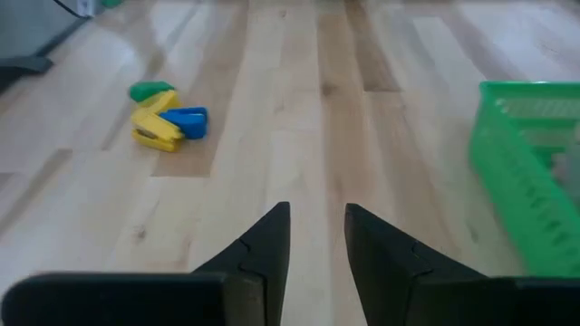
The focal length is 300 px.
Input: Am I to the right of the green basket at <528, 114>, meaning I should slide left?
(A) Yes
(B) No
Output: B
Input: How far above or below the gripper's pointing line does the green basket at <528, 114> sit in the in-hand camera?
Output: Up by 0.015 m
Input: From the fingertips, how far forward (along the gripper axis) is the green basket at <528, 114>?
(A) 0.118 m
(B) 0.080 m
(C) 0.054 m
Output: A
